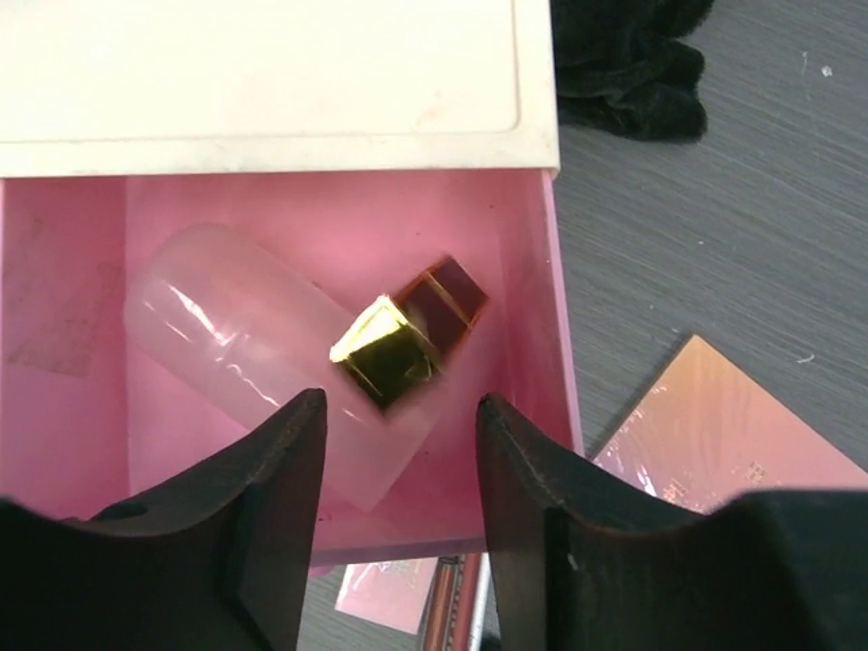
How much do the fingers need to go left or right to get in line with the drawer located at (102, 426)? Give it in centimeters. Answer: Left 9.9 centimeters.
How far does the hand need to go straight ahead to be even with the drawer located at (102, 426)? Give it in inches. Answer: About 0.8 inches.
